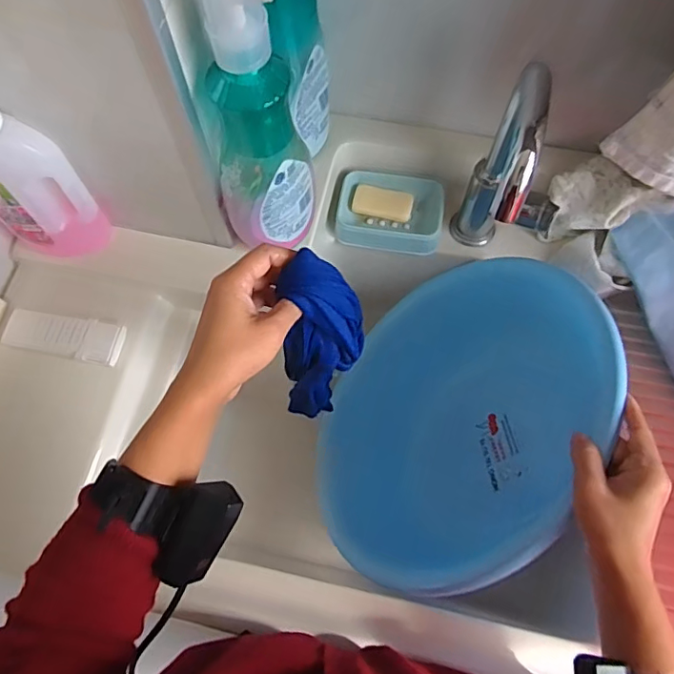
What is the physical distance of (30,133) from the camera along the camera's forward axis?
46.0 cm

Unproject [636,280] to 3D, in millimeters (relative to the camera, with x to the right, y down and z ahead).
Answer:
(326, -61, 594)

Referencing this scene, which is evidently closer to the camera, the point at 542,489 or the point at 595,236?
the point at 542,489

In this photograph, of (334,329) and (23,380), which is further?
(23,380)

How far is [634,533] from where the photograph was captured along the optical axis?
15.32 inches

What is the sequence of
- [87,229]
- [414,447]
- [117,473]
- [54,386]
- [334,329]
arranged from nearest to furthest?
[117,473]
[334,329]
[87,229]
[54,386]
[414,447]

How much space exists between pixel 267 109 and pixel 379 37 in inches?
20.82

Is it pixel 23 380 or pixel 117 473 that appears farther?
pixel 23 380

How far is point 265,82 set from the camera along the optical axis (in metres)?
0.411

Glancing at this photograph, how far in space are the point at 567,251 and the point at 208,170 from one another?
41.7 cm

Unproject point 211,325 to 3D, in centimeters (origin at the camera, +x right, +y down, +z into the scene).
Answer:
(-8.7, -0.8, 36.9)

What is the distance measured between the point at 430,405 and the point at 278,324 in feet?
1.272

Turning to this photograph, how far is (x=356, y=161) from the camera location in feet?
2.181

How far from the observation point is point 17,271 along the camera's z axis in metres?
0.607

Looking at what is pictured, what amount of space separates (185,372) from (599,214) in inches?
19.37

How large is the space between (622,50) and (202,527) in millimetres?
788

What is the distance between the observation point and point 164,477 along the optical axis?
0.357m

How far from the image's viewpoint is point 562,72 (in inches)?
30.22

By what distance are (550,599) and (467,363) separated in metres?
0.328

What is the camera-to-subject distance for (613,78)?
2.440 feet

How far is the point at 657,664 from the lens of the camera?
0.364m

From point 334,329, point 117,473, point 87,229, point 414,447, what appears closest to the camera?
point 117,473

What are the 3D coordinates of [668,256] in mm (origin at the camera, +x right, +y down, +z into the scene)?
(356, -86, 587)
